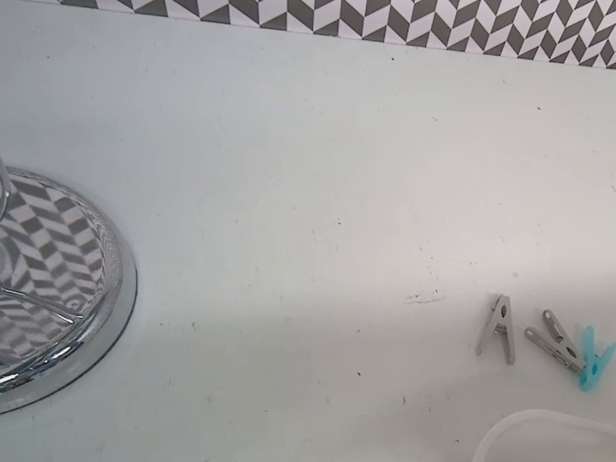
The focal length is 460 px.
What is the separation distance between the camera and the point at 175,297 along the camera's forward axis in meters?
0.350

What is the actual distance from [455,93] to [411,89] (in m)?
0.053

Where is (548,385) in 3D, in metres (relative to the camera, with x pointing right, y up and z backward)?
(0.191, -0.115, -0.321)

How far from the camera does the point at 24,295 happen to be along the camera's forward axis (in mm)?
327

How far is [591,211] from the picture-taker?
0.440m

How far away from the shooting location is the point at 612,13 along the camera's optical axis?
54.7cm

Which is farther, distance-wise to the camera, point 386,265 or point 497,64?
point 497,64

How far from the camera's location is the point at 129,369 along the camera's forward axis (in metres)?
0.319

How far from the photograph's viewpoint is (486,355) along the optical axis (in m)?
0.334

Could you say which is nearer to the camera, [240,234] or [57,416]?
[57,416]

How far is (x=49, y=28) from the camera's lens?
19.17 inches

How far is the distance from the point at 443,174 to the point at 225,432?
29.2 centimetres

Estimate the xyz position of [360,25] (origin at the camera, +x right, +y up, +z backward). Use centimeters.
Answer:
(6.3, 19.9, -53.3)

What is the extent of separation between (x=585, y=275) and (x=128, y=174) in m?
0.392

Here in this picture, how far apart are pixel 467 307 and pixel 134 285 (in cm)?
23.7

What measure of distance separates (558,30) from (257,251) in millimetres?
469

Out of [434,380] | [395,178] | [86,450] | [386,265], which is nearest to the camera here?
[86,450]

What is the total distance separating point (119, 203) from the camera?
1.283ft

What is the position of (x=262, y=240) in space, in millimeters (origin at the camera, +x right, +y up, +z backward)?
(-30, -10, -382)

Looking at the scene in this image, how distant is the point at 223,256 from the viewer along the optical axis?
1.217 feet

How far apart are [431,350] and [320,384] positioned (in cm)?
8.7

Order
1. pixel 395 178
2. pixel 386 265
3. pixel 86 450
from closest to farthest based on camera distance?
pixel 86 450, pixel 386 265, pixel 395 178

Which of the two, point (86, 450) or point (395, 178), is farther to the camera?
point (395, 178)
